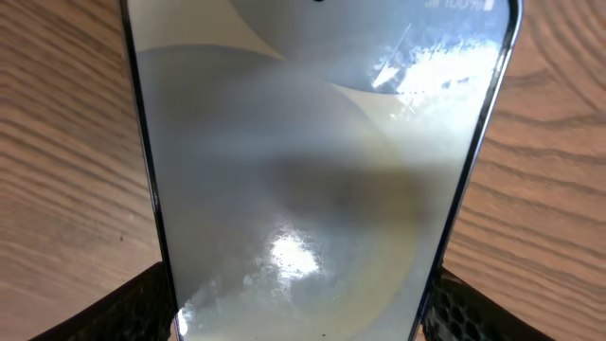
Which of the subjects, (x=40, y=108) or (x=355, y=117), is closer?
(x=355, y=117)

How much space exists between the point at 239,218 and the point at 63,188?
0.326 ft

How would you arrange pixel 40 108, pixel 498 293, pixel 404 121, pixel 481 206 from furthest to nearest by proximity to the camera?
pixel 498 293
pixel 481 206
pixel 40 108
pixel 404 121

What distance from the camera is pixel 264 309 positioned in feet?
0.292

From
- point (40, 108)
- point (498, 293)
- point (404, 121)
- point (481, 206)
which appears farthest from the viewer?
point (498, 293)

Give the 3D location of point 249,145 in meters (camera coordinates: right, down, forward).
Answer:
(-0.012, -0.006, 0.070)

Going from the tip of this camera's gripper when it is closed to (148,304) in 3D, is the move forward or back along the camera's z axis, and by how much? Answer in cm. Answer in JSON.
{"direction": "back", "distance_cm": 1.8}

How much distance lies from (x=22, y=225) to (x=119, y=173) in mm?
57

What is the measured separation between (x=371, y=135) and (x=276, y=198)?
0.027 metres

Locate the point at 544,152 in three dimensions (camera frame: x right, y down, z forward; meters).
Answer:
(0.100, -0.008, 0.126)

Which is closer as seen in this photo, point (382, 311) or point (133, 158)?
point (382, 311)

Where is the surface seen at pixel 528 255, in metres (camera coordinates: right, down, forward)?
(0.112, 0.042, 0.152)

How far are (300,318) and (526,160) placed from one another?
0.369 feet

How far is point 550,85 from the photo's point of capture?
114 millimetres

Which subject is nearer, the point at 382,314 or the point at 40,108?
the point at 382,314

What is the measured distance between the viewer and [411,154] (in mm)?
70

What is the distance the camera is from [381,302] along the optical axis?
3.38 inches

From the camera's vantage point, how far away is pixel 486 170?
12.9 centimetres

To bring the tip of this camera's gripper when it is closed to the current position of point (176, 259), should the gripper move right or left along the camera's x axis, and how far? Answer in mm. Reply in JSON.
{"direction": "left", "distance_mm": 34}

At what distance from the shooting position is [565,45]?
107 mm

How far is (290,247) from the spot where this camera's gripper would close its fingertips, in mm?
21

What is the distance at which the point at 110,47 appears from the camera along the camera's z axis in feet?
0.341

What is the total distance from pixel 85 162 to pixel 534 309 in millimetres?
237

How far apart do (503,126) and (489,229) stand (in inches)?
2.03

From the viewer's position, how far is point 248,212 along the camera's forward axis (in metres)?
0.076

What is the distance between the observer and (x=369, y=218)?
0.249ft

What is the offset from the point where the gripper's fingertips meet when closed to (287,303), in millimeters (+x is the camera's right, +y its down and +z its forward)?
(-4, 4, -8)
